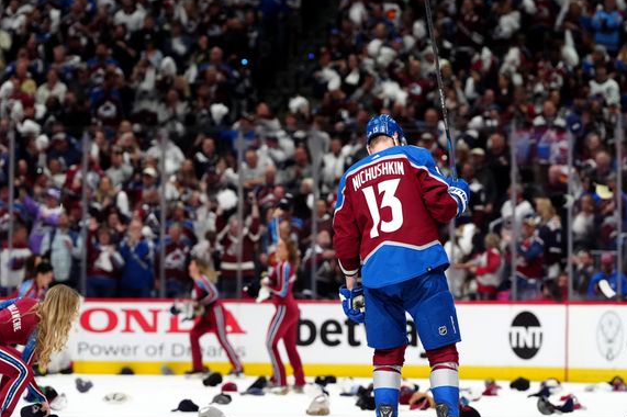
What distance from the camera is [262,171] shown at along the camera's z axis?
3370 centimetres

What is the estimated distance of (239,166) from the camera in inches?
1332

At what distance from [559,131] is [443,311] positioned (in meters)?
16.3

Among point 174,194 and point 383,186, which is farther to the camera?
point 174,194

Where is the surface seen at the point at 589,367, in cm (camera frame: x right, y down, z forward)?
(340, 196, 3360)

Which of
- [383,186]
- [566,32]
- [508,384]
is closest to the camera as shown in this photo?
[383,186]

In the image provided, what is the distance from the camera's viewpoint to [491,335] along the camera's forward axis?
3443 centimetres

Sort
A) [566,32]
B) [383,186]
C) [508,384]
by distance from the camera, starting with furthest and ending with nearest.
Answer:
[566,32] > [508,384] > [383,186]

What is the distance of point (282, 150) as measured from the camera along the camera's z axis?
33546mm

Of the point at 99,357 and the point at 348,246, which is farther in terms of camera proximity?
the point at 99,357

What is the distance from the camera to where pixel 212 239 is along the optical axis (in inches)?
1357

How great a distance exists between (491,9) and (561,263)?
37.1ft

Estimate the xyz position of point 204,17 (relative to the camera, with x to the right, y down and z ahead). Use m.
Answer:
(-1.77, -3.13, 44.59)

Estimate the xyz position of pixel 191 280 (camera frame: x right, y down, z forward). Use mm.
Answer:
(-1559, 920, 34893)

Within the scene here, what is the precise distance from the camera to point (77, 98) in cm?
4138

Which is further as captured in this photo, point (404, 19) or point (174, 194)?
point (404, 19)

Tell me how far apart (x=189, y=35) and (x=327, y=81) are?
2910 mm

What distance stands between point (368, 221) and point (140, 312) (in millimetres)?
20024

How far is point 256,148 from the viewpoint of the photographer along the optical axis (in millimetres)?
33613

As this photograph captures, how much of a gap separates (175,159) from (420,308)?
18360 mm

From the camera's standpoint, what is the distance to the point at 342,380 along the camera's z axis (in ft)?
102

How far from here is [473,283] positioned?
33.9 meters

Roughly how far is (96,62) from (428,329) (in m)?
27.5
